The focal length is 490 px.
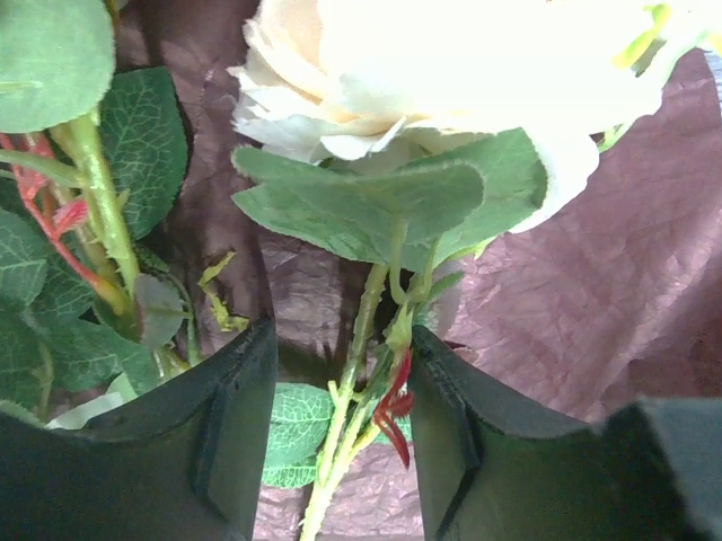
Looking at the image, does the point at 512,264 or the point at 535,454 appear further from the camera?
the point at 512,264

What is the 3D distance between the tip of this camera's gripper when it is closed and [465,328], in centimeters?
4.1

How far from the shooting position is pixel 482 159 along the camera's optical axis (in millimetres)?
82

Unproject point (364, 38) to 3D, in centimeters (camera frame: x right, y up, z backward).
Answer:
(0.1, 3.5, -7.4)

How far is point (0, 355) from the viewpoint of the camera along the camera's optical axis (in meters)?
0.107

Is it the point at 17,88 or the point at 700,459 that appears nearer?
the point at 700,459

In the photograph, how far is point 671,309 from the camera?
16.2cm

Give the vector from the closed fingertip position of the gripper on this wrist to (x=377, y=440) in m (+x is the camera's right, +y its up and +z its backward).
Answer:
(0.013, -0.043, -0.029)

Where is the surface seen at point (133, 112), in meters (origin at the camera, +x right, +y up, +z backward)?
(-0.049, 0.034, -0.103)

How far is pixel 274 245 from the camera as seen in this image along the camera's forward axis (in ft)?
0.433

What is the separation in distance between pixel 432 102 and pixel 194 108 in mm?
58

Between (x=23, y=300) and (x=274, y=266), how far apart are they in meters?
0.060

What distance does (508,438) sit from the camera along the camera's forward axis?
0.056 meters

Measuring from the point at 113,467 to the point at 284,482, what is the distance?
5.27 inches

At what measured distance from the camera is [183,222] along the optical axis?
0.124 m

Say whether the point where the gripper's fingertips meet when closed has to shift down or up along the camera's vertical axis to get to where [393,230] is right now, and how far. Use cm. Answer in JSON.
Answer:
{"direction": "up", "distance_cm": 2.7}

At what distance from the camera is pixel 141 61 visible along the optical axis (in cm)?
10.1

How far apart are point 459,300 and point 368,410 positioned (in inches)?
1.80

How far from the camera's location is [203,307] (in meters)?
0.138

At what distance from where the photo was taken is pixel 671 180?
13.9 centimetres

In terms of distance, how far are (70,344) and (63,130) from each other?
0.070 meters

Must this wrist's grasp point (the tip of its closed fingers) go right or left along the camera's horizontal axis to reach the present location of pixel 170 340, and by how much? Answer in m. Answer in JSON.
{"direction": "left", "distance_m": 0.044}

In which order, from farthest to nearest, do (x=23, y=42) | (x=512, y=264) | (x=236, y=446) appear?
(x=512, y=264)
(x=236, y=446)
(x=23, y=42)

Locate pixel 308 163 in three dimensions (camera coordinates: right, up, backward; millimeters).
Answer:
(-10, 20, -92)

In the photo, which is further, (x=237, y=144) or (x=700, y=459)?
(x=237, y=144)

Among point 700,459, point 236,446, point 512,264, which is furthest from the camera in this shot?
point 512,264
